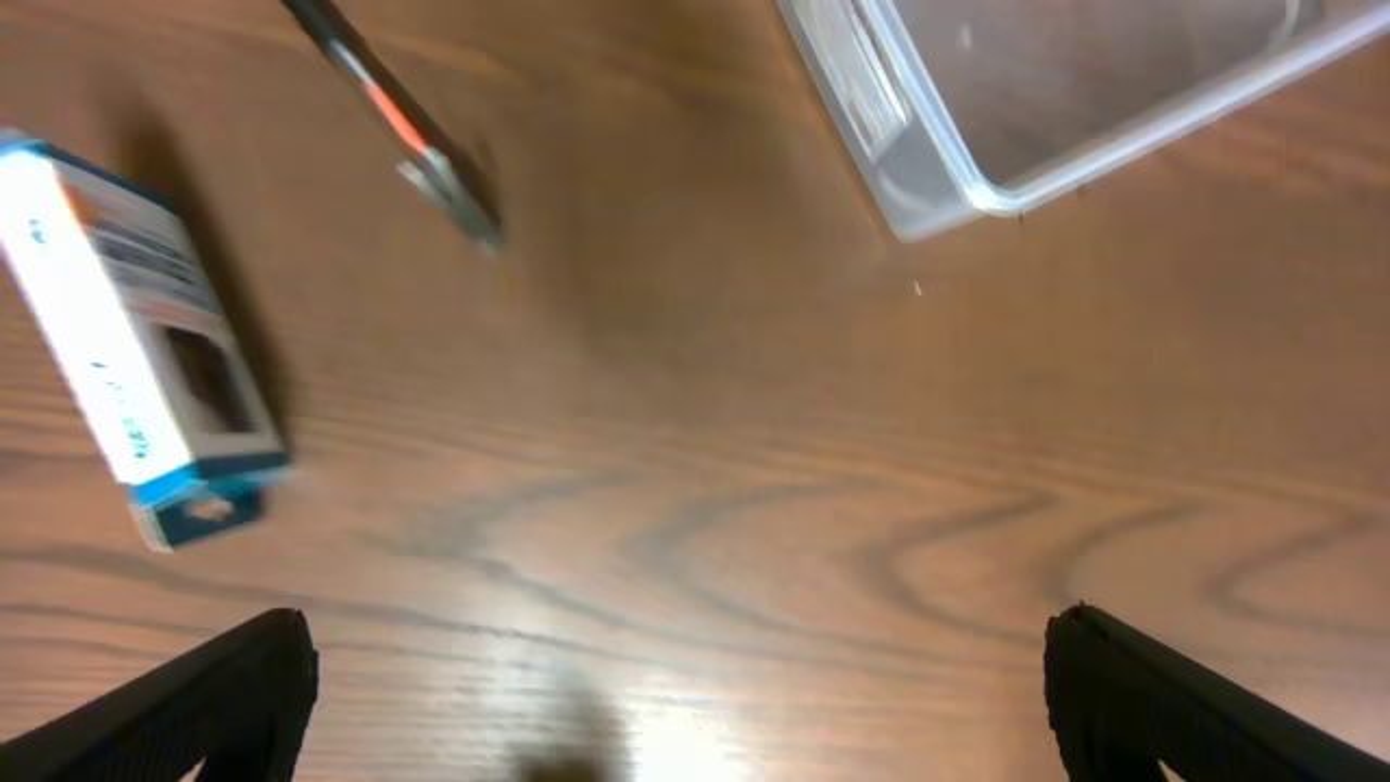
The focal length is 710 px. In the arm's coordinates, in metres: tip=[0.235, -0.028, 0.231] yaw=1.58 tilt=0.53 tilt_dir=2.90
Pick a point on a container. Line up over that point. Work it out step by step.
Container: at (995, 96)
Spot straight below the gripper: (621, 492)
Offset right in the image: about 0.192 m
Offset up in the image: about 0.208 m
Image right, in the arm's axes = (cos(yaw), sin(yaw)) = (cos(1.58), sin(1.58)) = (-0.009, 1.000)
Image up, in the arm's axes = (-sin(yaw), cos(yaw)) = (-1.000, -0.009)
Move = offset right * image right + offset up * image up = 0.192 * (-0.009, 1.000) + 0.208 * (-1.000, -0.009) = (-0.210, 0.190) m
New position = tip + move = (0.235, -0.028) + (-0.210, 0.190) = (0.025, 0.162) m
Distance to move = sqrt((-0.210)^2 + 0.190^2) = 0.283 m
Lined up to begin with (within 0.02 m)? 0.283 >= 0.02, so no
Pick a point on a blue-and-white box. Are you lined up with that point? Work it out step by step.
Blue-and-white box: at (103, 261)
Spot straight below the gripper: (621, 492)
Offset right in the image: about -0.184 m
Offset up in the image: about 0.086 m
Image right, in the arm's axes = (cos(yaw), sin(yaw)) = (cos(1.58), sin(1.58)) = (-0.009, 1.000)
Image up, in the arm's axes = (-sin(yaw), cos(yaw)) = (-1.000, -0.009)
Move = offset right * image right + offset up * image up = -0.184 * (-0.009, 1.000) + 0.086 * (-1.000, -0.009) = (-0.084, -0.185) m
New position = tip + move = (0.235, -0.028) + (-0.084, -0.185) = (0.151, -0.213) m
Distance to move = sqrt((-0.084)^2 + (-0.185)^2) = 0.203 m
Lined up (within 0.02 m)? 0.203 >= 0.02, so no
